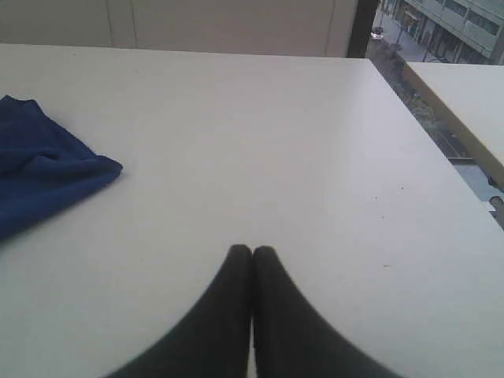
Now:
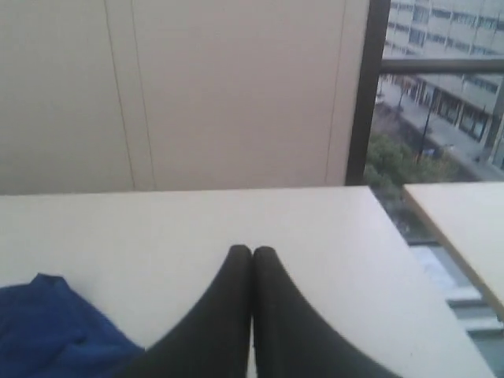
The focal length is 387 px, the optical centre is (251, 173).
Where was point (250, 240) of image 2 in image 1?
[241, 94]
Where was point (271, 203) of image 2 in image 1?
[266, 67]
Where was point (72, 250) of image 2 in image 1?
[45, 85]
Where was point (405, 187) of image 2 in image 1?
[407, 64]
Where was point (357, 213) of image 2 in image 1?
[357, 81]
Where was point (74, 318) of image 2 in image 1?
[45, 136]
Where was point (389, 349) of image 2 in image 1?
[382, 184]
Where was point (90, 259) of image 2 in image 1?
[64, 94]
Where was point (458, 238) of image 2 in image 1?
[461, 109]
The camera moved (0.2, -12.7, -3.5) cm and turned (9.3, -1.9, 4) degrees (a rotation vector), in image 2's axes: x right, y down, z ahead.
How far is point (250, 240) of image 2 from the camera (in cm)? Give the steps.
In image 1: (241, 94)
Lens distortion: small
Corrected for the turn = (241, 94) rotated by (-9.3, 1.9, -4) degrees = (251, 158)
Parallax in y = 158 - 240 = -82 px
Pixels from centre = 158 - 173 = -15 px
Depth = (focal length · move down - pixels from centre · move ahead) / parallax = (387 · (-12.7) - (-15) · (-3.5)) / (-82) = (-4914.9 - 52.5) / (-82) = -4967.4 / (-82) = 60.6 cm
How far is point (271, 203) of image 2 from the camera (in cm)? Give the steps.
In image 1: (266, 67)
Lens distortion: small
Corrected for the turn = (266, 67) rotated by (-9.3, 1.9, -4) degrees = (273, 131)
Parallax in y = 131 - 203 = -72 px
Pixels from centre = 131 - 173 = -42 px
Depth = (focal length · move down - pixels from centre · move ahead) / parallax = (387 · (-12.7) - (-42) · (-3.5)) / (-72) = (-4914.9 - 147) / (-72) = -5061.9 / (-72) = 70.3 cm
